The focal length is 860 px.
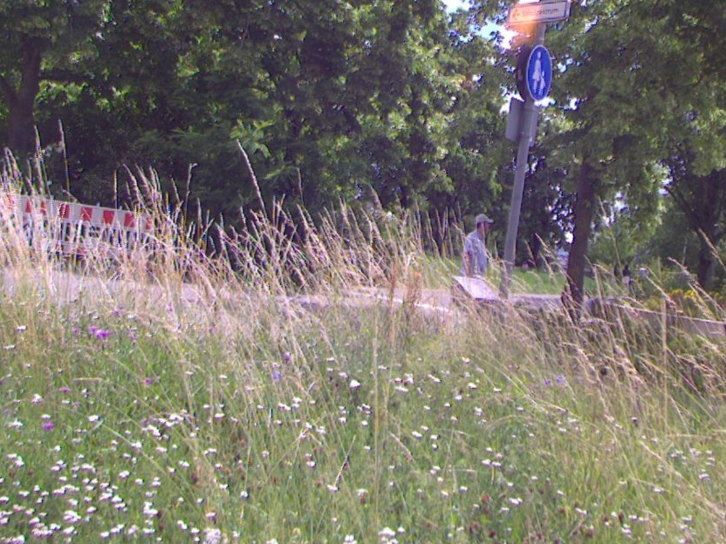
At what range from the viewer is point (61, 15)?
608 inches

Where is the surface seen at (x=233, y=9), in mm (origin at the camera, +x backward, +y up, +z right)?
(-17726, 5260, -2687)

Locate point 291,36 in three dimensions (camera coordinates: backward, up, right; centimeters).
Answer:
(-1978, 526, -164)

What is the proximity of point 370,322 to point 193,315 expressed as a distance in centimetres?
109

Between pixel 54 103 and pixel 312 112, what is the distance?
6.18m

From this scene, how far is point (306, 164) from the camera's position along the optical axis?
1780cm

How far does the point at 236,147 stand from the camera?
628 inches

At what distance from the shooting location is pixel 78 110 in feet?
69.9

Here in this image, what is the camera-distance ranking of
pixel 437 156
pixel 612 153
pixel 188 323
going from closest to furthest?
pixel 188 323 → pixel 612 153 → pixel 437 156

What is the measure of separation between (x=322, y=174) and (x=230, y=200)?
2.06 meters

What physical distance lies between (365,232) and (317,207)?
147 inches

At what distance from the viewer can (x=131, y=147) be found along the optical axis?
17.2m

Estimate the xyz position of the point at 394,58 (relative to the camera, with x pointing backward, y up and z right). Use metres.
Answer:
(-18.06, 4.36, 0.68)

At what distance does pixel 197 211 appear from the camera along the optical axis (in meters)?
18.4

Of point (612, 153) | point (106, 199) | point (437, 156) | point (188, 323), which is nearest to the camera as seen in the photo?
point (188, 323)

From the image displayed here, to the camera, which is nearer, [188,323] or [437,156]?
[188,323]

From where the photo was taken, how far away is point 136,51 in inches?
676

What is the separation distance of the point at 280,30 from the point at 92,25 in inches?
145

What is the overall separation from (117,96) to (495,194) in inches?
915

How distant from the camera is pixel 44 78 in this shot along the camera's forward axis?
1914cm

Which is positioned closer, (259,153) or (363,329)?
(363,329)

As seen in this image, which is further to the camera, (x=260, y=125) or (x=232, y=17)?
(x=232, y=17)

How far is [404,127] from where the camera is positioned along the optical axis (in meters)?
20.5
